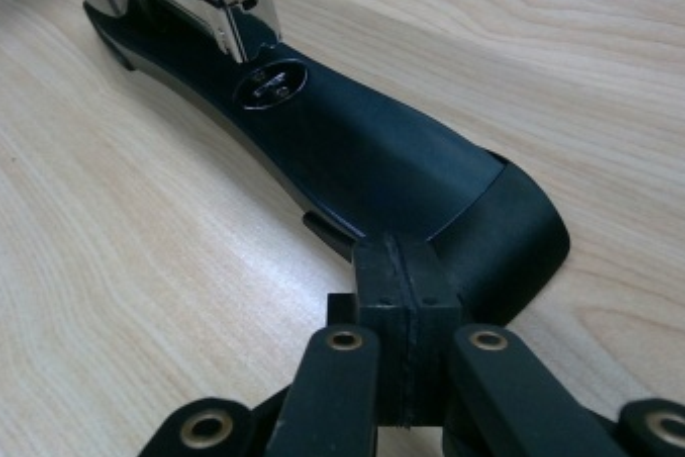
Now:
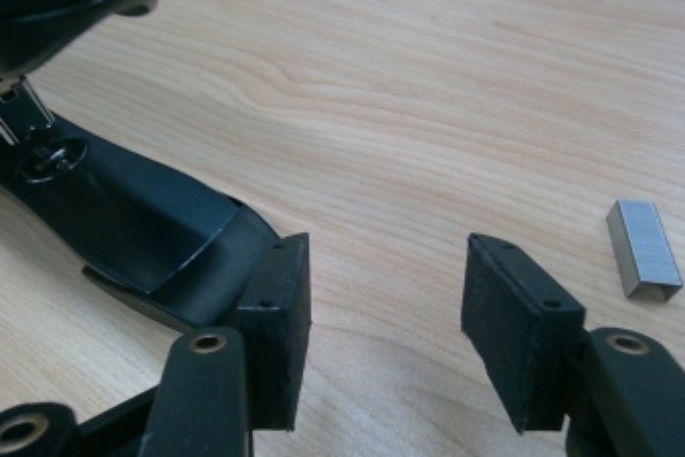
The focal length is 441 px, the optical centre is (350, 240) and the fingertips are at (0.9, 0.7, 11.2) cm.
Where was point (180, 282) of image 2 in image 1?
[438, 245]
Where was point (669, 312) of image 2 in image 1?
out of view
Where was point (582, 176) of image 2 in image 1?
out of view
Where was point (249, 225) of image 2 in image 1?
[519, 187]
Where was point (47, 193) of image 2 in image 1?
[265, 122]
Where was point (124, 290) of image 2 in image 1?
[355, 245]
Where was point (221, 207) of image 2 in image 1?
[480, 162]
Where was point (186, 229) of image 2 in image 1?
[435, 182]
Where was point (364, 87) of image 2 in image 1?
[630, 15]
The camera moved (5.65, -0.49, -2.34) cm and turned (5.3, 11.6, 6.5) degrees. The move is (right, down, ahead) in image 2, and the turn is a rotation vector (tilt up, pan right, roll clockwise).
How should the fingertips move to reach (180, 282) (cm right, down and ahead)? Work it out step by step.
Match in image 1: (438, 245)
Lens distortion: small
With the camera's turn undone = (438, 245) rotated by (-5.3, -11.6, -6.5) degrees = (350, 281)
Disparity in x = 350 - 180 = 170 px
Pixels from centre = 350 - 350 = 0 px
Depth = (focal length * move right - pixels from centre * move ahead) / disparity = (441 * 5.65 - 0 * (-2.34)) / 170 = (2491.65 - 0) / 170 = 2491.65 / 170 = 14.7 cm
Right of the camera = (x - centre x) * depth / focal length = (180 - 350) * 14.7 / 441 = -5.7 cm
Down from the camera = (y - centre y) * depth / focal length = (282 - 240) * 14.7 / 441 = 1.4 cm
From the fingertips = (right, down, depth) - fingertips = (-5.7, 1.4, 14.7) - (0.9, 0.7, 11.2) = (-6.6, 0.7, 3.5) cm
Between the fingers? no
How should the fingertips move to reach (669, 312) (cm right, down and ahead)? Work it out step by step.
Match in image 1: out of view, so can't triangulate
Depth ~ 13.8 cm
Right of the camera = (x - centre x) * depth / focal length = (669 - 350) * 13.8 / 441 = 10.0 cm
Down from the camera = (y - centre y) * depth / focal length = (312 - 240) * 13.8 / 441 = 2.3 cm
From the fingertips = (right, down, depth) - fingertips = (10.0, 2.3, 13.8) - (0.9, 0.7, 11.2) = (9.1, 1.6, 2.6) cm
Between the fingers? no
